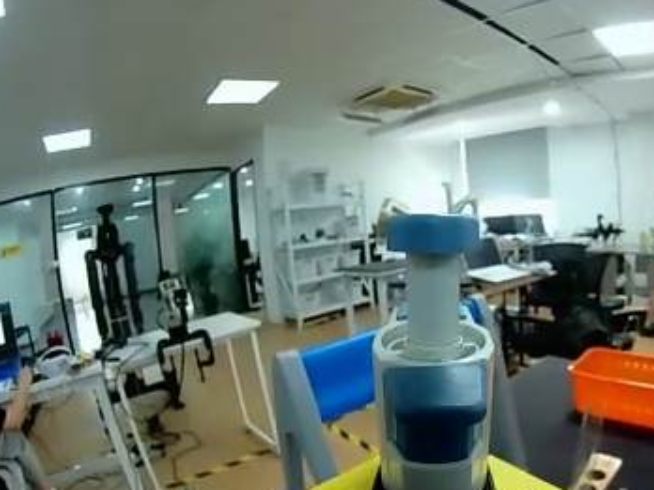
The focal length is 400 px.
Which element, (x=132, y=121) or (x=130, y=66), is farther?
(x=132, y=121)

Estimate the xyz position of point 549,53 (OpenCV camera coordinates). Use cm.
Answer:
(182.2, -182.3, 288.5)

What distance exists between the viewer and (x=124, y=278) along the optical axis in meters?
2.952

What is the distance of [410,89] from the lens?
4.104 metres

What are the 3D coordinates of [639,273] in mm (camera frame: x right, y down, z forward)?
(3155, 178, 3168)

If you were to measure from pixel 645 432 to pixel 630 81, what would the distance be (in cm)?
407.3

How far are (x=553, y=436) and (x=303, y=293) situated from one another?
14.678 feet

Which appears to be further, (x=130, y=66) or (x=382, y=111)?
(x=382, y=111)

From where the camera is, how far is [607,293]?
331.6cm

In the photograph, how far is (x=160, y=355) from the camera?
5.130 ft

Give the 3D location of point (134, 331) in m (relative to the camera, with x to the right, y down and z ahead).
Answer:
(-1.565, 0.597, 2.868)

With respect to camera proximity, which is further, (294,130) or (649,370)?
(294,130)

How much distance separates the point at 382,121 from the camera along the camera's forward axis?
5.180m

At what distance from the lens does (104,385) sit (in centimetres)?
144.5

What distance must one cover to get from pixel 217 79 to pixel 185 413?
284.6 centimetres

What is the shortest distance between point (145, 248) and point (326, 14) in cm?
430.8

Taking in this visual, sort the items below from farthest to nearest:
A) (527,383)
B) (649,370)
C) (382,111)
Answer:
(382,111)
(527,383)
(649,370)

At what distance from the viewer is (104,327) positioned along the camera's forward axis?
269.0 cm

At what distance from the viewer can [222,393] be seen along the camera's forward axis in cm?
296.3

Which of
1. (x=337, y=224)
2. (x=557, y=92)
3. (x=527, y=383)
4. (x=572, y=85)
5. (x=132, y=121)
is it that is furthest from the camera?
(x=337, y=224)

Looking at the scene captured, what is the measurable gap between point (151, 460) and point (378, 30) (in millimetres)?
3300

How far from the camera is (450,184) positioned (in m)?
3.425

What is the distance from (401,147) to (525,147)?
6.380ft
